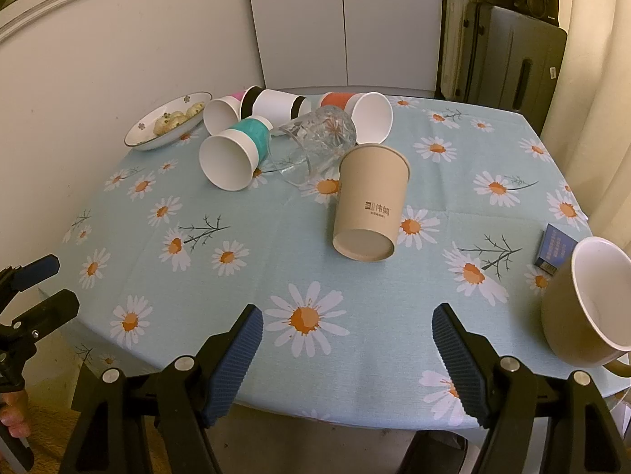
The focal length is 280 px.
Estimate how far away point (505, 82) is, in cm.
78.3
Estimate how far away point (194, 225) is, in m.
0.281
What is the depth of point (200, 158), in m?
0.286
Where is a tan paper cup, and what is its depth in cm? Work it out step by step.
Pixel: (375, 173)
Edge pixels: (366, 261), (377, 143)
Size in pixels = √((377 − 366)² + (261 − 143)²) = 119 px
Actual size ≈ 10.2 cm
Depth = focal length × actual size / size in pixels = 280 × 10.2 / 119 = 24.0 cm
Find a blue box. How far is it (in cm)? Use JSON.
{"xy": [555, 249], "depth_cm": 21.9}
